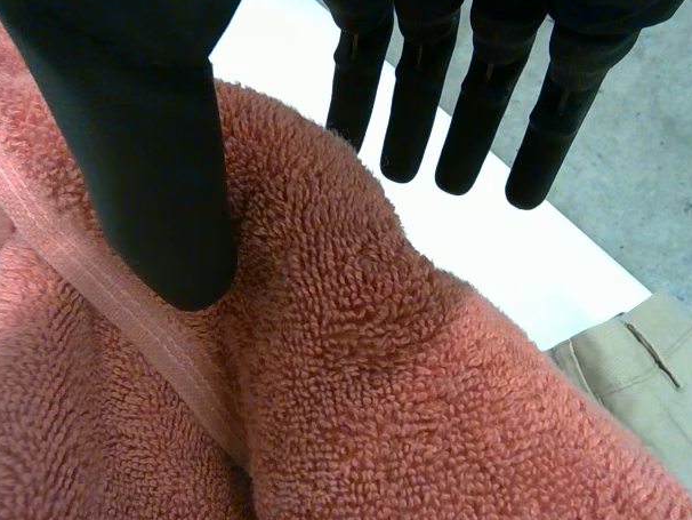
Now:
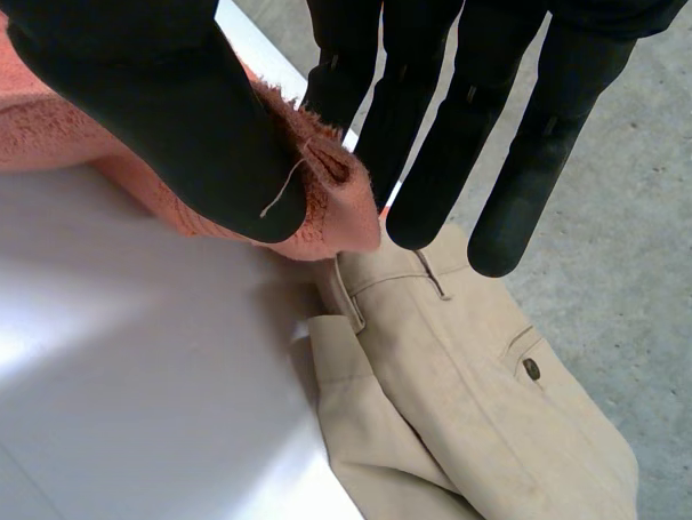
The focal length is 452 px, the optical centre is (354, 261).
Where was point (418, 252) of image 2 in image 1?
[641, 338]
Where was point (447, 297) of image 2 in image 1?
[682, 388]
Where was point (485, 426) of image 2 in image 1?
out of view
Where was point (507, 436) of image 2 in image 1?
out of view
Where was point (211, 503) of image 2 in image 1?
out of view
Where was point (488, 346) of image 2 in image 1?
out of view
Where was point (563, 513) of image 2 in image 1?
out of view
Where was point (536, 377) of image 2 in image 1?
out of view
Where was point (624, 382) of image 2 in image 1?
out of view
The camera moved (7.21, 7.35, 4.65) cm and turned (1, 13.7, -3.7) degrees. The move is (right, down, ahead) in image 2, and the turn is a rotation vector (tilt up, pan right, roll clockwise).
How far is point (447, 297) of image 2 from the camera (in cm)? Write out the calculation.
Match in image 1: (682, 388)
Lens distortion: small
With the camera's turn undone = (682, 388) rotated by (-1, -13.7, 3.7) degrees = (533, 395)
Disparity in y = 395 - 297 = 98 px
Pixels from centre = 395 - 261 = 134 px
Depth = (focal length * move down - pixels from centre * move ahead) / disparity = (452 * 7.35 - 134 * 4.65) / 98 = (3322.2 - 623.1) / 98 = 2699.1 / 98 = 27.5 cm
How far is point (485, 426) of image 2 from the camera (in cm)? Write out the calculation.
Match in image 1: out of view, so can't triangulate
Depth by eye: about 21.0 cm
